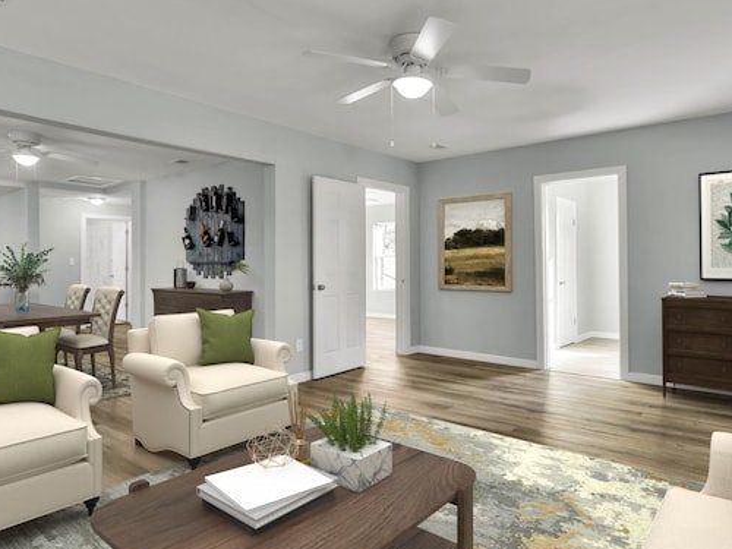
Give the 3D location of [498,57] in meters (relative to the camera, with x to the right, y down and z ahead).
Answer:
(0.85, -1.38, 3.19)

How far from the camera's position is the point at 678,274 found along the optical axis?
4608 millimetres

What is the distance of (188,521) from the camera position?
1.52 metres

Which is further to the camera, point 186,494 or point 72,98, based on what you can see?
point 72,98

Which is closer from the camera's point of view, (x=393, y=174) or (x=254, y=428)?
(x=254, y=428)

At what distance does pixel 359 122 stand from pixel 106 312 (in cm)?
316

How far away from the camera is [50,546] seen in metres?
2.21

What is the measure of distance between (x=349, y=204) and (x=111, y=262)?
21.3ft

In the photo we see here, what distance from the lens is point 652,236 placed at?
4.75 m

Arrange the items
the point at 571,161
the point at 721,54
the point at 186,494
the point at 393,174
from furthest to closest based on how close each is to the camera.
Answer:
the point at 393,174, the point at 571,161, the point at 721,54, the point at 186,494

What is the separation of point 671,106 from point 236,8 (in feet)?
11.6

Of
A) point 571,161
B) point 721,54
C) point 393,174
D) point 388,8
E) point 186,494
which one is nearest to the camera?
point 186,494

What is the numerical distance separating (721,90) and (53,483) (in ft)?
16.0

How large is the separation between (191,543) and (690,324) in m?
4.24

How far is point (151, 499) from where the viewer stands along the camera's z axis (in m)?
1.65

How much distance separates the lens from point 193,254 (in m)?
6.71

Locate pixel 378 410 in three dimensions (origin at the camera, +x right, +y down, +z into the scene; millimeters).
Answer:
(103, 1074, 4036)

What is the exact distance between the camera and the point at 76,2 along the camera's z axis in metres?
2.59

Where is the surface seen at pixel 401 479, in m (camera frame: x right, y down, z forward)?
(0.13, 0.72, 1.80)

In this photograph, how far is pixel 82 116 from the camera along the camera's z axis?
3443 millimetres

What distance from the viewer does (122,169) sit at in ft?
22.3

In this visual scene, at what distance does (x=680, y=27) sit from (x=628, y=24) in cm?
30

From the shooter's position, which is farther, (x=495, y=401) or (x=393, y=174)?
(x=393, y=174)
